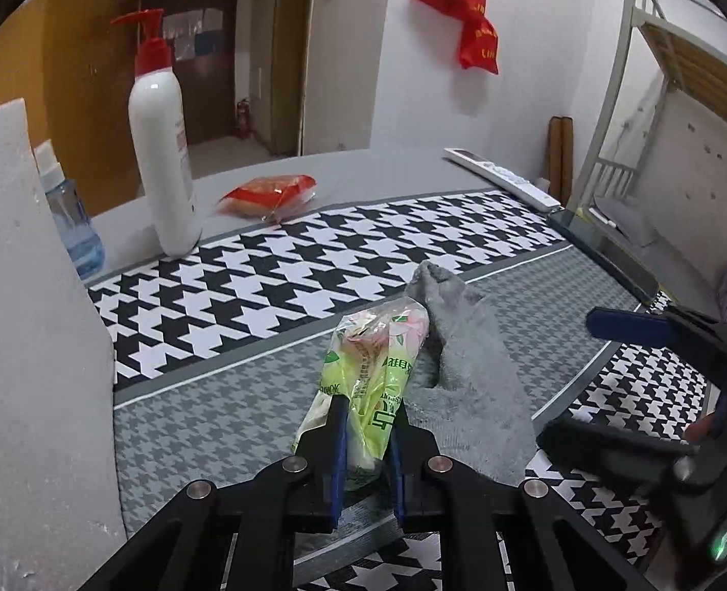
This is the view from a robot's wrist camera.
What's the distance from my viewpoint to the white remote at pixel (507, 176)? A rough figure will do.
In camera coordinates, the white remote at pixel (507, 176) has a depth of 381 mm.
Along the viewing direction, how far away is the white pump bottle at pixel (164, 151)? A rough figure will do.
Looking through the camera, the white pump bottle at pixel (164, 151) is about 165 mm away.
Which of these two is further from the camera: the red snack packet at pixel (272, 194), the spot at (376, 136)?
From the camera's viewpoint, the farther of the red snack packet at pixel (272, 194) and the spot at (376, 136) is the spot at (376, 136).
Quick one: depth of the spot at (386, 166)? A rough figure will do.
Along the camera's viewing axis, the spot at (386, 166) is 385 mm out.
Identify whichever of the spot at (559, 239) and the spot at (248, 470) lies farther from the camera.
Given the spot at (559, 239) and the spot at (248, 470), the farther one from the lens is the spot at (559, 239).
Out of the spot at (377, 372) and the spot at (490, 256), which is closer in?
For the spot at (377, 372) versus the spot at (490, 256), closer to the camera is the spot at (377, 372).
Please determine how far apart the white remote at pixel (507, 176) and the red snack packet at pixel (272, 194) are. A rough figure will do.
Taking depth into account, the white remote at pixel (507, 176) and the red snack packet at pixel (272, 194) are 312 mm apart.
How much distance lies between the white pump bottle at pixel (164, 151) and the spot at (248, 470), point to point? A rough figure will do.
The spot at (248, 470) lies at a distance from the white pump bottle at pixel (164, 151) of about 200 mm.
